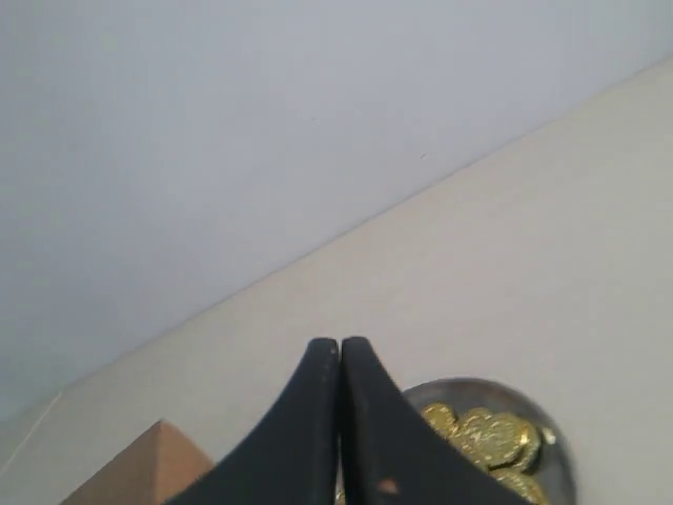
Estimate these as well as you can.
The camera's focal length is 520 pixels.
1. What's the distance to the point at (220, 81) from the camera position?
64cm.
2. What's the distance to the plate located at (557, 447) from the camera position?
31cm.
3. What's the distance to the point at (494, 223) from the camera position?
55cm.
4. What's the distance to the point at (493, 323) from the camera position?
43cm.
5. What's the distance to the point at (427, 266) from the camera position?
56cm.
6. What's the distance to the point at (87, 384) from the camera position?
97cm.
